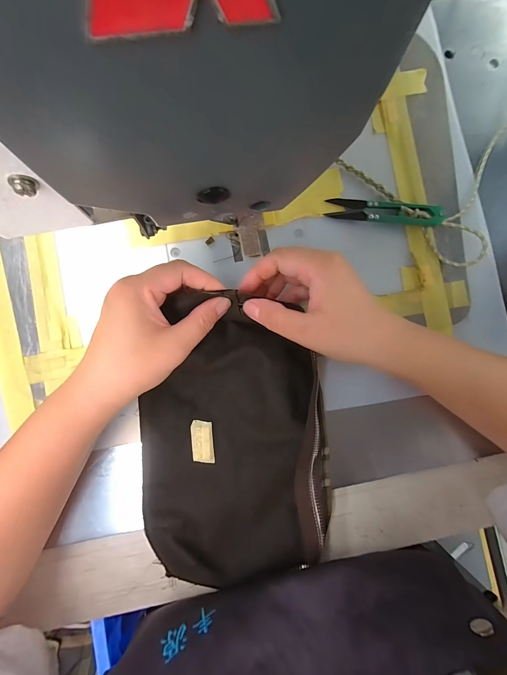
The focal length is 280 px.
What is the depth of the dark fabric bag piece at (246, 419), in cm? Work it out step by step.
Edge pixels: (227, 290), (240, 584)
Actual size ≈ 23.8 cm
Size in pixels = √((240 - 227)² + (584 - 290)²) = 294 px
Distance = focal length × actual size / size in pixels = 280 × 23.8 / 294 = 22.7 cm
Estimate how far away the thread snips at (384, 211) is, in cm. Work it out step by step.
Edge pixels: (325, 201), (445, 212)
Actual size ≈ 11.1 cm
Size in pixels = √((445 - 325)² + (212 - 201)²) = 121 px
Distance = focal length × actual size / size in pixels = 280 × 11.1 / 121 = 25.7 cm
